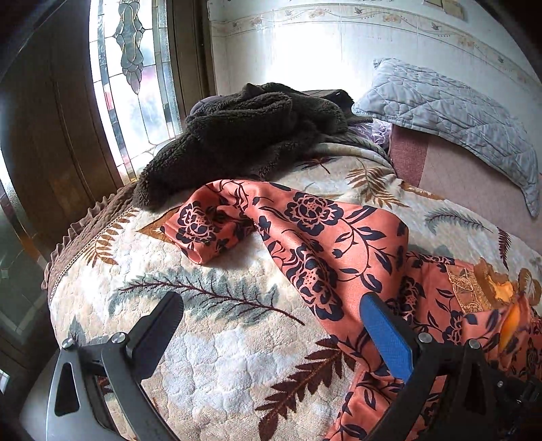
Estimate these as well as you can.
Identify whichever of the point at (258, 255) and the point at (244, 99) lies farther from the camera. point at (244, 99)
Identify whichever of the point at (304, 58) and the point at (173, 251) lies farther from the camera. point at (304, 58)
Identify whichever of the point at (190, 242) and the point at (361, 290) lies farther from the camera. point at (190, 242)
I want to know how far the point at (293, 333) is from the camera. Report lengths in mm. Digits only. 189
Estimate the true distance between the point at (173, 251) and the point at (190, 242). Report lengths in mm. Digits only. 58
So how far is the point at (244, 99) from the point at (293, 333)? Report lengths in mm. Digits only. 477
